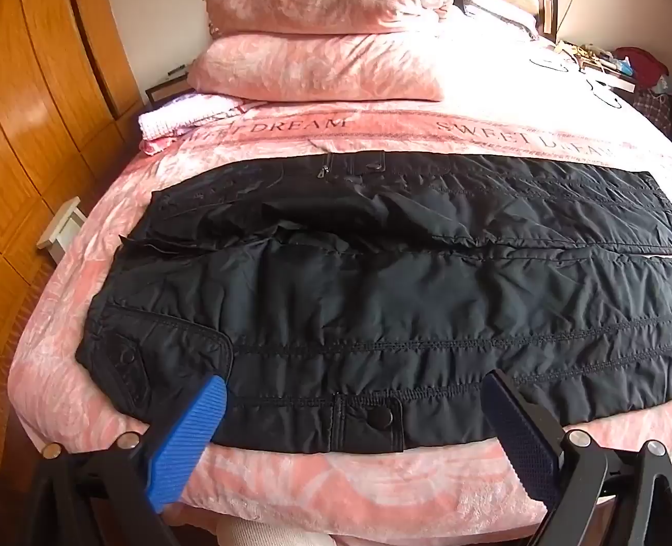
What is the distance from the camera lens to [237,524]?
230 mm

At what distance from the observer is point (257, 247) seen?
1.147ft

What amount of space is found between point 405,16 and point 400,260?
1.899ft

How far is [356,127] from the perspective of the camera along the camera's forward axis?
0.554 meters

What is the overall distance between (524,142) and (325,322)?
0.498m

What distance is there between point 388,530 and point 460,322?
7.74 inches

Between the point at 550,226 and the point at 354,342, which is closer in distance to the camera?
the point at 354,342

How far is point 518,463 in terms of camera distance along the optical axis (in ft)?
0.228

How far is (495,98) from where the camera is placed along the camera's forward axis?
24.50 inches

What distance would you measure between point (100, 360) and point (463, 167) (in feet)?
1.739

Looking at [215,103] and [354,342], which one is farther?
[215,103]

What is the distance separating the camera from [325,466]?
0.718 feet

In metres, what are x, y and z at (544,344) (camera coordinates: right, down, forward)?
(0.198, 0.068, 0.248)

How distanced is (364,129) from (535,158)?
1.019ft

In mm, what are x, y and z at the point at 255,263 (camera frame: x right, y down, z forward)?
(-89, -11, 342)

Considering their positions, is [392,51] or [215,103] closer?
[392,51]

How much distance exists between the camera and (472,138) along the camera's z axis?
49.2 centimetres

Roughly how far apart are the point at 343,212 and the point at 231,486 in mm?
293

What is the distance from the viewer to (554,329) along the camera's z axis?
0.254 m

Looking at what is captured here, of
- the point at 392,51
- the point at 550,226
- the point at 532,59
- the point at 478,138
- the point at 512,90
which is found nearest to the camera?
the point at 550,226

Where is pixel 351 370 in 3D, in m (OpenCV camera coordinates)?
(0.013, 0.082, 0.259)

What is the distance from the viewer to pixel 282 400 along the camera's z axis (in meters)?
0.251

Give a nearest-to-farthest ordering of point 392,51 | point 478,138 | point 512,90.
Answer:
point 478,138, point 392,51, point 512,90
